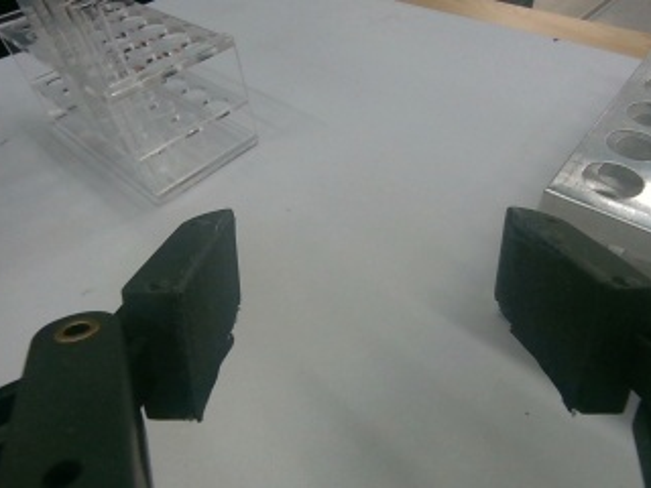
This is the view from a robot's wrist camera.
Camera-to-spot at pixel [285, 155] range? 11.4 inches
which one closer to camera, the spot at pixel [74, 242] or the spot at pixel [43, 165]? The spot at pixel [74, 242]
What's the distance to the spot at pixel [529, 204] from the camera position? 9.4 inches
